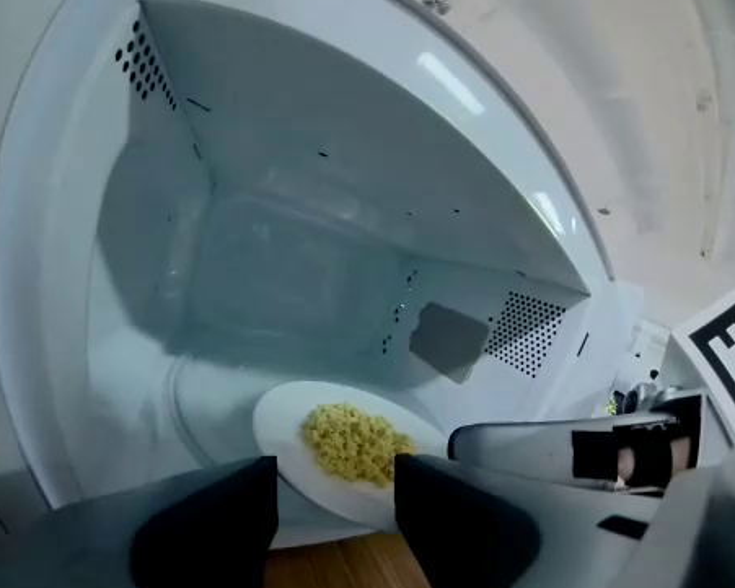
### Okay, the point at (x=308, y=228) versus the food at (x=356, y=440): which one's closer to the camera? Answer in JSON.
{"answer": "food at (x=356, y=440)"}

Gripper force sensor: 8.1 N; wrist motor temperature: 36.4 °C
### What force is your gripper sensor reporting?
8.1 N

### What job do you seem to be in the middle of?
You seem to be putting a plate of food into a microwave or taking it out.

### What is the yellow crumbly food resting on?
The yellow crumbly food is on a white plate.

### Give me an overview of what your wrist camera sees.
You are looking into an open white microwave with perforated patches on its inner walls. A white plate of yellow, crumbly food is at the front of it, near the dark gripper jaws. Off to the right is another gripper-like device, with part of a black and white marker at the edge of the view.

